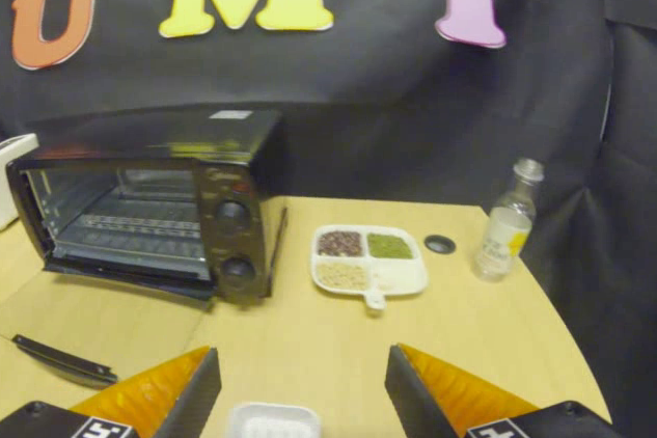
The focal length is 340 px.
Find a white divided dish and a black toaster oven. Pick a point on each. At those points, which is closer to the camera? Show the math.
White divided dish: pixel (394, 275), depth: about 42.8 cm
Black toaster oven: pixel (149, 204), depth: about 51.3 cm
Comparison: 42.8 < 51.3
Answer: white divided dish
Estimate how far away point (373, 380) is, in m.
0.300
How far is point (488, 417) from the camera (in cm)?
7.5
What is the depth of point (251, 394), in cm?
28.0
